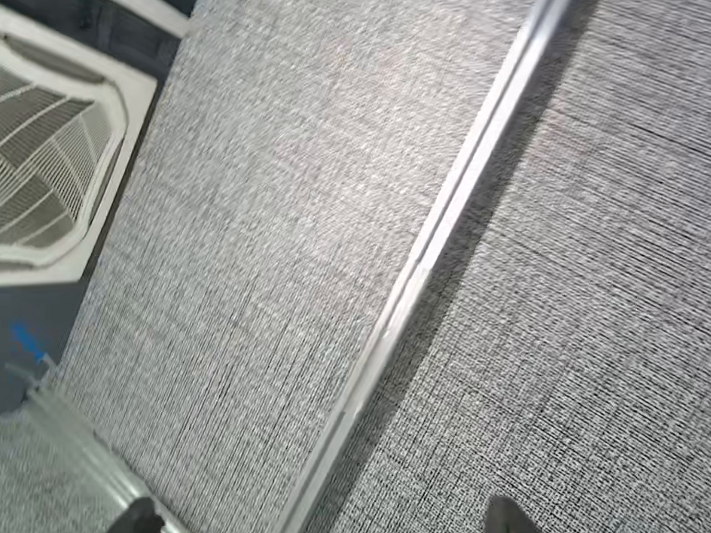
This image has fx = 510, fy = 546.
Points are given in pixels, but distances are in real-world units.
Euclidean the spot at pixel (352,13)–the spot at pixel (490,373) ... 448 millimetres
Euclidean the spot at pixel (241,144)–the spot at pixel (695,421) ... 599 millimetres
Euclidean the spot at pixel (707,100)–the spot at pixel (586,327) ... 243 millimetres
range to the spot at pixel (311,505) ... 616 millimetres
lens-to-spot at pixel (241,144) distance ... 696 millimetres
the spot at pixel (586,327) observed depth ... 564 millimetres
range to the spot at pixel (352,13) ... 639 millimetres
